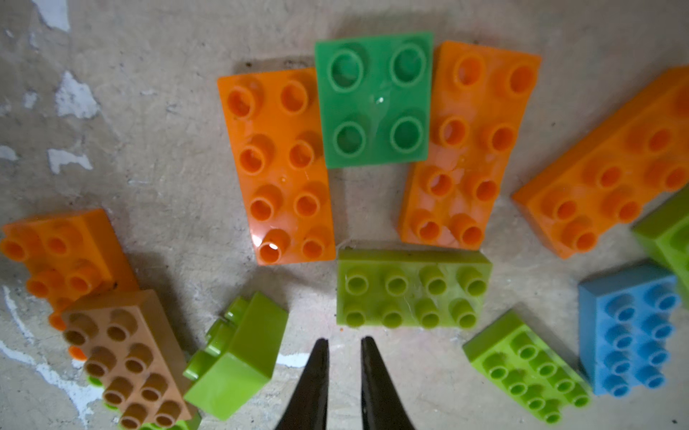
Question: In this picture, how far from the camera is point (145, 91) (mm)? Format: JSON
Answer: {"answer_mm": 84}

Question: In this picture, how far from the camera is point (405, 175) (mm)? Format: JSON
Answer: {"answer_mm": 96}

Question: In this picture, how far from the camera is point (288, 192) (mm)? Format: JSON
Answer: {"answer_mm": 88}

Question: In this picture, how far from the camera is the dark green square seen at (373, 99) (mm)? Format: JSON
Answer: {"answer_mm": 68}

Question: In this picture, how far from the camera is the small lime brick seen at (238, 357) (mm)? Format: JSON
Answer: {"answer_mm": 85}

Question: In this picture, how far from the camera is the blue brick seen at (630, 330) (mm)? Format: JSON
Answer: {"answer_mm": 110}

